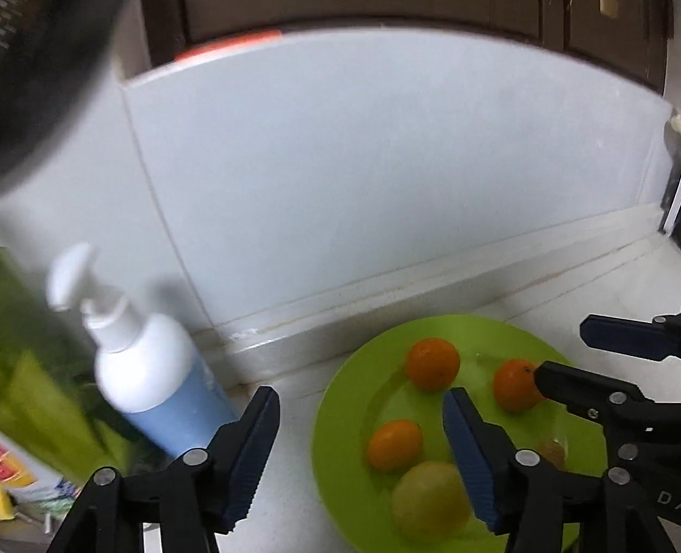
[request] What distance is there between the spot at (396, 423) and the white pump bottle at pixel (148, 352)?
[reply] about 15.5 cm
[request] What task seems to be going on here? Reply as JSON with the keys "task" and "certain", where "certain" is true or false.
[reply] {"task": "picking up or placing fruit on a plate", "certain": false}
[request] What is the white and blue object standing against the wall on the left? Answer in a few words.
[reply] A pump bottle
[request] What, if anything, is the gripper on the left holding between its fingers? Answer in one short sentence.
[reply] It doesn't appear to be holding anything.
